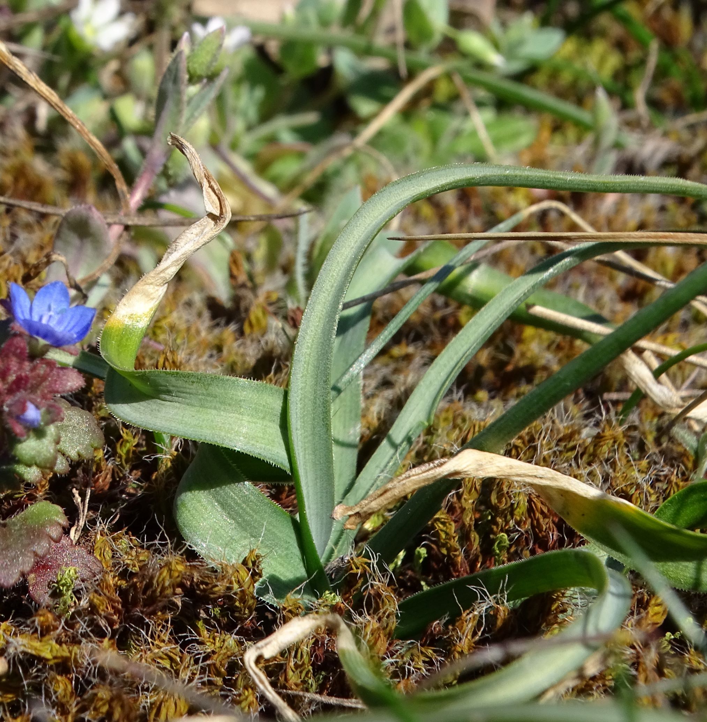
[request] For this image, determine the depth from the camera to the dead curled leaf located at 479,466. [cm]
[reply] 10.9 centimeters
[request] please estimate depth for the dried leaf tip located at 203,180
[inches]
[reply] 4.6 inches
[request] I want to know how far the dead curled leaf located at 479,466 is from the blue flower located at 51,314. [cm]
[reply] 4.4 centimeters
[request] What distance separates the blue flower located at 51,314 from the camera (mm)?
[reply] 110 millimeters
